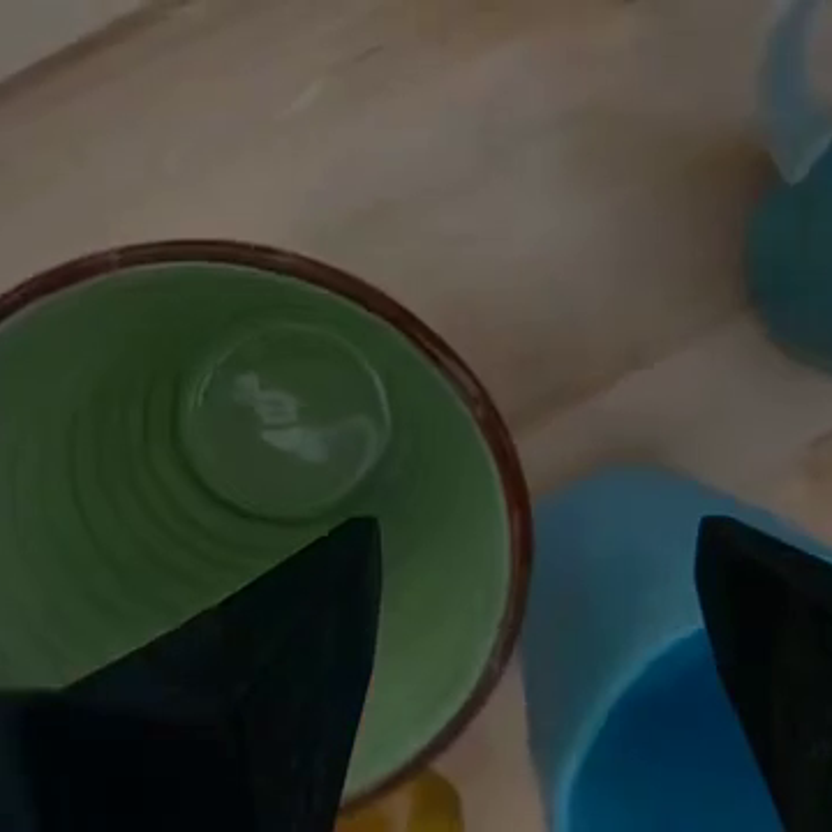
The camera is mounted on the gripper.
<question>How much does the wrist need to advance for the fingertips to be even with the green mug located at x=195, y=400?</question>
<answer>approx. 79 millimetres</answer>
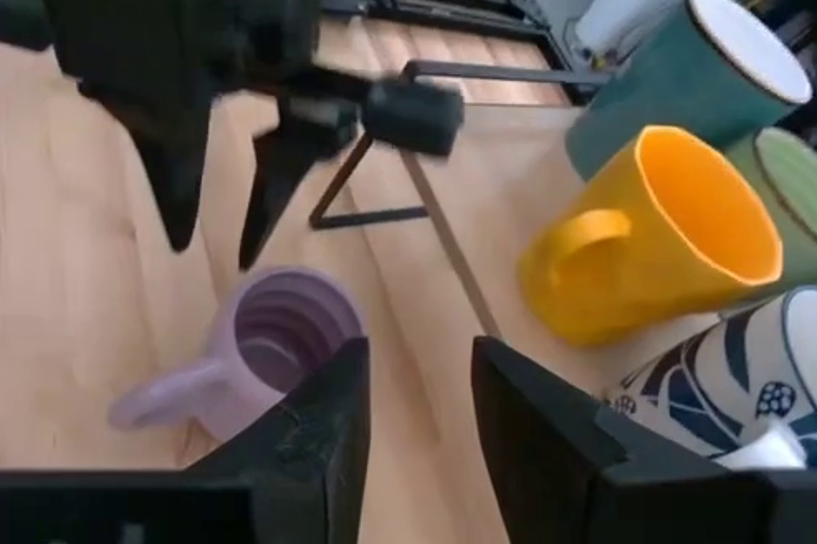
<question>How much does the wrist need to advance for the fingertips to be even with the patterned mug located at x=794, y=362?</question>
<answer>approx. 75 millimetres</answer>
